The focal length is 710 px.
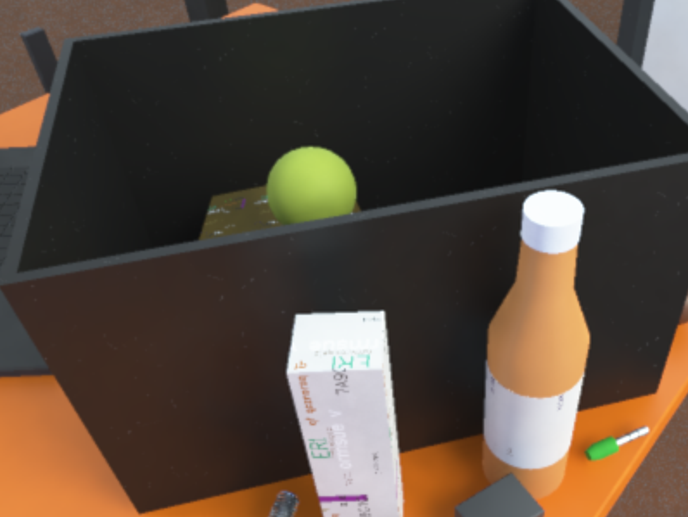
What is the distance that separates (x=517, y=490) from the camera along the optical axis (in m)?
0.447

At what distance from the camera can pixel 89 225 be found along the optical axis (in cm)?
52.1

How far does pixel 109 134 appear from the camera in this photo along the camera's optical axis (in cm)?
64.5

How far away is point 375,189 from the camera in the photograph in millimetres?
725

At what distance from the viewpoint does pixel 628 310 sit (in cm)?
46.2

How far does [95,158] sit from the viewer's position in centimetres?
58.2

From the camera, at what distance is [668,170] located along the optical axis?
391 mm

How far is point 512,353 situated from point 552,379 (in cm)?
2.8

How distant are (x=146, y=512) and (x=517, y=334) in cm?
30.0

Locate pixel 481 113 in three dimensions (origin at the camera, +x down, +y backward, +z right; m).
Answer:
(-0.141, -0.689, 0.135)

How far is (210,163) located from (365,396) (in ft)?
1.260

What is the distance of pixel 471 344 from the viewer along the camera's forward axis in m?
0.456

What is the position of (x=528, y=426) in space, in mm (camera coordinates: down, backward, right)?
(104, -421, 114)

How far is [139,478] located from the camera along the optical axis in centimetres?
48.3

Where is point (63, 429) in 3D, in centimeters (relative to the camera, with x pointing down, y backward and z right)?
(13.6, -57.7, -21.9)
